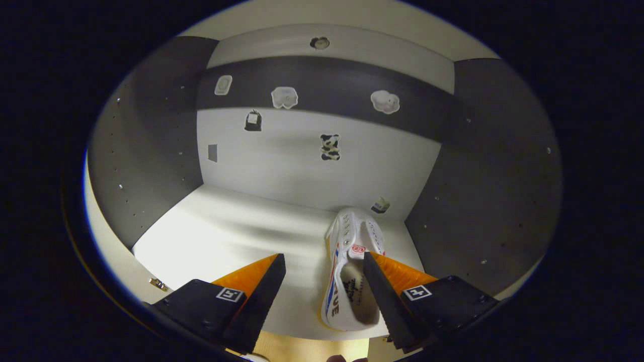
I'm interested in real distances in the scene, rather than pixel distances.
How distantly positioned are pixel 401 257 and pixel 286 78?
0.397m

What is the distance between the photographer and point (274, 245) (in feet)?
0.748

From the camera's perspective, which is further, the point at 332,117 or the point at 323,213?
the point at 323,213

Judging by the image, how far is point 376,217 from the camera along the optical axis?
1.099ft

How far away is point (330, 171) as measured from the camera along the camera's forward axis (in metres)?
0.290

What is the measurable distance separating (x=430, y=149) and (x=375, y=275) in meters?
0.263

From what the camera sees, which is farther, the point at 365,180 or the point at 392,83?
the point at 365,180

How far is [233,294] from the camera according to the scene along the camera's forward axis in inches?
2.38

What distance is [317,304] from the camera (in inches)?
5.74

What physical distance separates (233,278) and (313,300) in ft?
0.394

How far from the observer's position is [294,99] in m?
0.227

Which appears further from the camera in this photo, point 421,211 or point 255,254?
point 421,211

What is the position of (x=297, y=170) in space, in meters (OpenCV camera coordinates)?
(-0.047, -0.031, 0.293)

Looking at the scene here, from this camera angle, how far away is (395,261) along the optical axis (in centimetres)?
11.4

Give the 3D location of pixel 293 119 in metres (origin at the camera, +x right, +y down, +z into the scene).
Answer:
(-0.049, -0.123, 0.245)

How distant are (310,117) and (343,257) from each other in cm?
23.3

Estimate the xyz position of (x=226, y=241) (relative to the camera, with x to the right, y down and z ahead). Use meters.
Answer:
(-0.153, 0.101, 0.208)

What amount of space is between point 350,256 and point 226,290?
0.133 meters

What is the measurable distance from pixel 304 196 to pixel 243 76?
29.4cm

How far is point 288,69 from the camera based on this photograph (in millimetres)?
196

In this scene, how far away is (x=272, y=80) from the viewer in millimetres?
207
